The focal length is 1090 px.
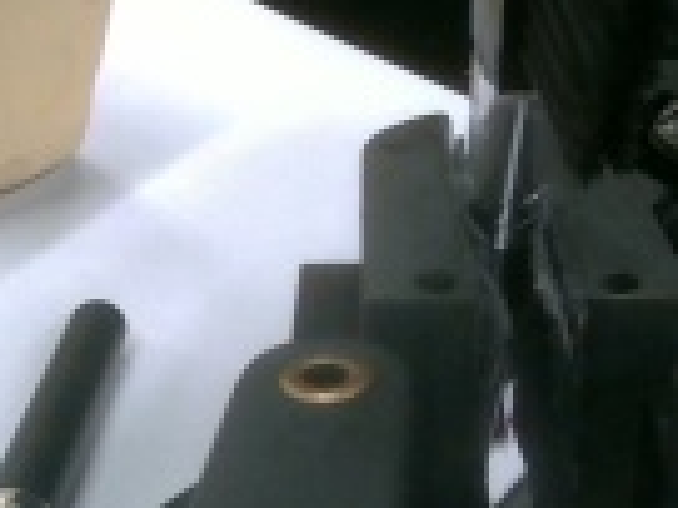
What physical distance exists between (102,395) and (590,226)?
23.5cm

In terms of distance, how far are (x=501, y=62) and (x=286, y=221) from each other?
31.4 centimetres

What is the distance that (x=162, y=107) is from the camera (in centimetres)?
44.0

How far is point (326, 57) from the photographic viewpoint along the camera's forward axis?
0.524 m

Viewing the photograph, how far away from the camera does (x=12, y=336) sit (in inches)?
12.19

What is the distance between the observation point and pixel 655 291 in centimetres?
7.7

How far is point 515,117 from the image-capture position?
0.086 m

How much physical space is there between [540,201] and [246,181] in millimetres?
329

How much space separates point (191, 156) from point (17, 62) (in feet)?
0.335

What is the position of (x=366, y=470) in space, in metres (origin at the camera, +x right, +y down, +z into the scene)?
(0.002, 0.013, 0.065)

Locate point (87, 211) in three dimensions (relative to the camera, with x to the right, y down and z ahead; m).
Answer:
(-0.084, -0.015, 0.368)

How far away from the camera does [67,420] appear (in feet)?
0.888

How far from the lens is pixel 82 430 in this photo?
0.903ft

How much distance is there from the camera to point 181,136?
424 millimetres

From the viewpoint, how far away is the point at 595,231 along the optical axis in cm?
8.3

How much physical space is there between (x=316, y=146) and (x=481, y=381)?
1.220 feet

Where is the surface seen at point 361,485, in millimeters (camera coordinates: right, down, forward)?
(1, 13, 64)
